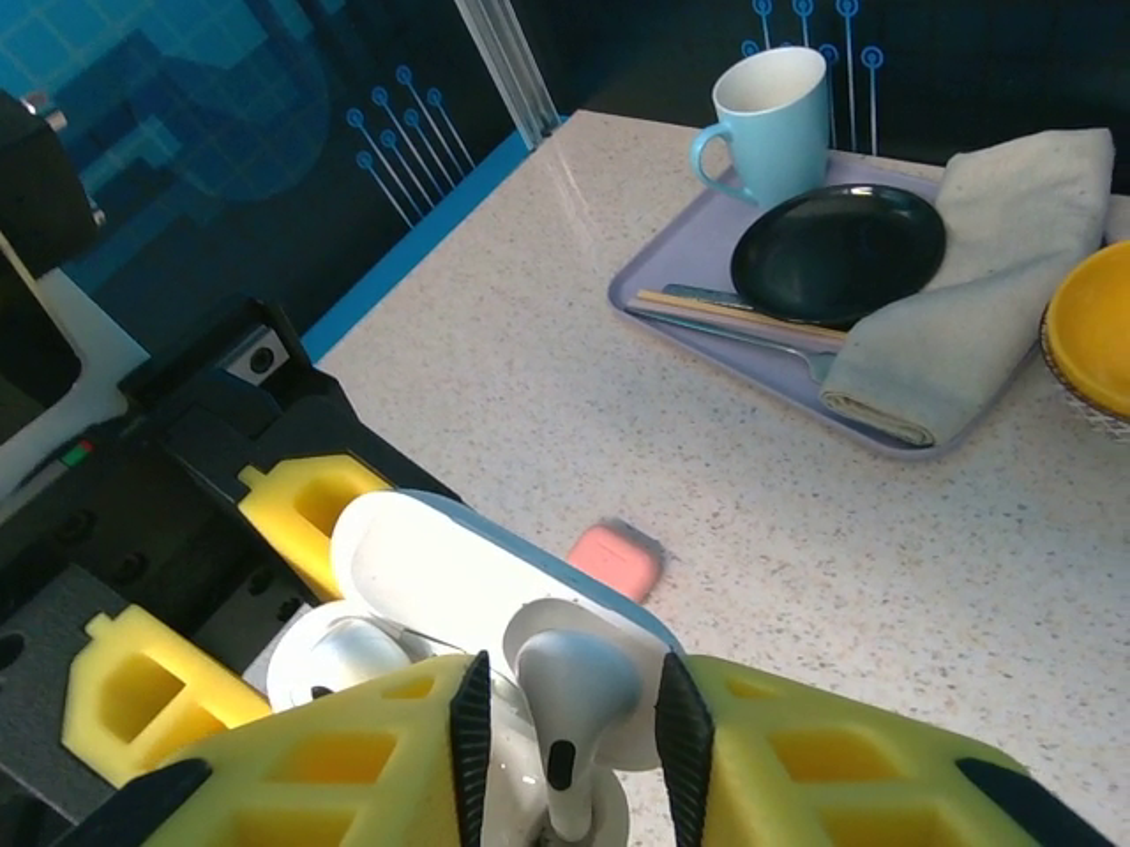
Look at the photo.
Suppose the black plate at (839, 247) gets flicked horizontally so it leaves the picture as soon as possible. Does it go left or right?
A) left
B) right
Answer: B
Compared with the left side of the image, does the right side show more or less of the pale blue mug?
A) more
B) less
Answer: A
